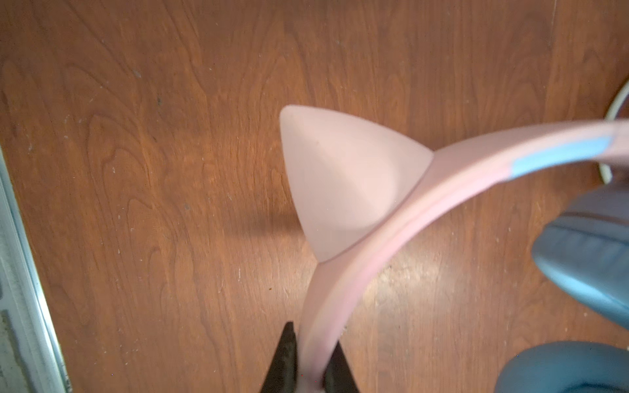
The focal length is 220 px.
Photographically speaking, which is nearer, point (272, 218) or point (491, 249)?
point (272, 218)

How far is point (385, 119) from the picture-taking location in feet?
0.70

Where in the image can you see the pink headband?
(442, 177)

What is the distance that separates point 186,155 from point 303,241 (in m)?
0.14

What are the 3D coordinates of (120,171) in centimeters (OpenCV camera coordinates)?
(-17.9, -2.9, 20.9)

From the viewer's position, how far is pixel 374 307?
0.826 feet

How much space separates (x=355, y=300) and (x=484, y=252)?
26.0cm

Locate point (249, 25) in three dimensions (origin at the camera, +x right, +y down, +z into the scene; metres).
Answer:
(-0.052, -0.146, 0.193)

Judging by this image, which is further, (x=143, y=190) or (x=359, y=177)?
(x=143, y=190)

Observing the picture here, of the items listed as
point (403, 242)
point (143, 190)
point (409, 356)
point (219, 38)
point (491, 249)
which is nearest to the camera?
point (403, 242)

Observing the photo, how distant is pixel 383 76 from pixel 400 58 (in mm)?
21

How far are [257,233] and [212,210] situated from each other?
1.94 inches

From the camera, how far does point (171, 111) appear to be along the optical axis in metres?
0.20

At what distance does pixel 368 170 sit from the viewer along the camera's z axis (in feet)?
0.22

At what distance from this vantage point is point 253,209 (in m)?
0.22

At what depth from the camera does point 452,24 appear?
0.20 m

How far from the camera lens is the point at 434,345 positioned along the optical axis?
266 millimetres

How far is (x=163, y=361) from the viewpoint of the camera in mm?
250
